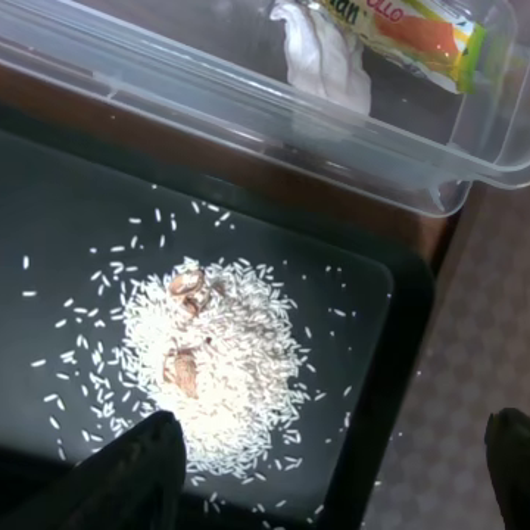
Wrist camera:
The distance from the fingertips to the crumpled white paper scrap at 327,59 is 0.20 m.
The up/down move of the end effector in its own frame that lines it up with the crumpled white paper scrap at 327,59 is 0.06 m up.
